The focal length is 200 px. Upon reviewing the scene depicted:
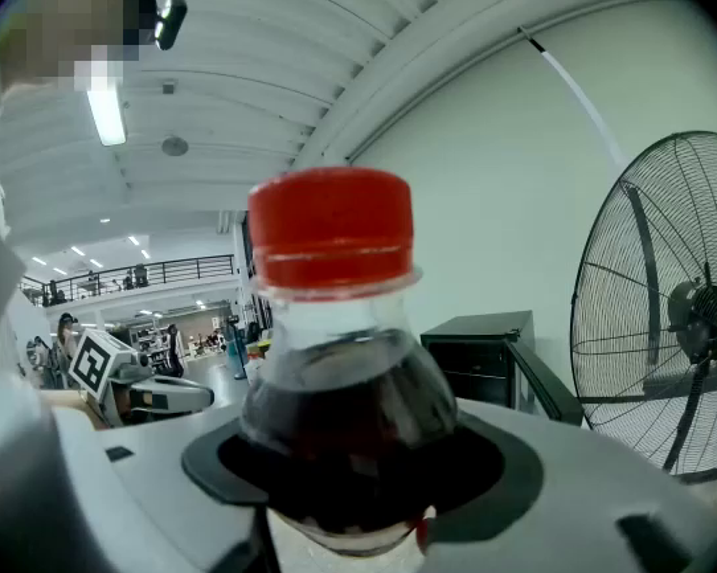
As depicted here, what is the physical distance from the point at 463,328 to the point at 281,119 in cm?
217.1

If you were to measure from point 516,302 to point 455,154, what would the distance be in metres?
0.951

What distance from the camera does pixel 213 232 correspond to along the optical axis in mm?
5993

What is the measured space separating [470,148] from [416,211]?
53.6 centimetres

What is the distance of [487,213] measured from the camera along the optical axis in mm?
992

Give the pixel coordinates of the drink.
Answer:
[341, 417]

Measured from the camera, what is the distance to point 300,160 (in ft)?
6.448

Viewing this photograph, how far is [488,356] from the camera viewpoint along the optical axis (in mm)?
644

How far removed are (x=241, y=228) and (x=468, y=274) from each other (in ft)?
24.050

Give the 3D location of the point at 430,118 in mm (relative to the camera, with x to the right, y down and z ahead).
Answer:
(501, -1171, 1129)

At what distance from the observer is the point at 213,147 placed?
4.809ft

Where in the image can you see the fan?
[684,323]

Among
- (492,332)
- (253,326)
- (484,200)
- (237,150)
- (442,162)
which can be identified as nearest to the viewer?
(492,332)

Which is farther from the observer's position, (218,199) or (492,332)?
(218,199)

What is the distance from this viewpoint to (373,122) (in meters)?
1.410

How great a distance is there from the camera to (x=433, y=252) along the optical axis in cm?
129.3

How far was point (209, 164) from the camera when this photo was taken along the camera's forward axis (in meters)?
1.636

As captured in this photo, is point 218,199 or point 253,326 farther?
point 253,326

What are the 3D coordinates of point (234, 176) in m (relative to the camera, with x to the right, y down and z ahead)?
(-1.418, -1.293, 1.949)
